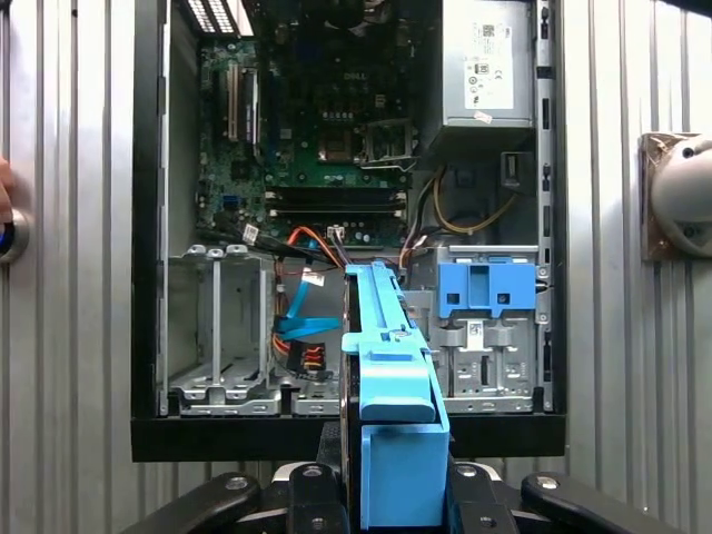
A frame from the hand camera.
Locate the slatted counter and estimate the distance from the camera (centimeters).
(x=623, y=335), 54.6 cm
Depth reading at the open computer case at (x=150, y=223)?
The depth at the open computer case at (x=150, y=223) is 35.6 cm.
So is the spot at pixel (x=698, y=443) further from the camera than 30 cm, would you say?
Yes
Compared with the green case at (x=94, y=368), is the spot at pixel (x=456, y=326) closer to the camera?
I can't see the green case here.
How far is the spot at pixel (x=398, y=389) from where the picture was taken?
The camera is separated from the spot at pixel (x=398, y=389) by 10.4 cm.
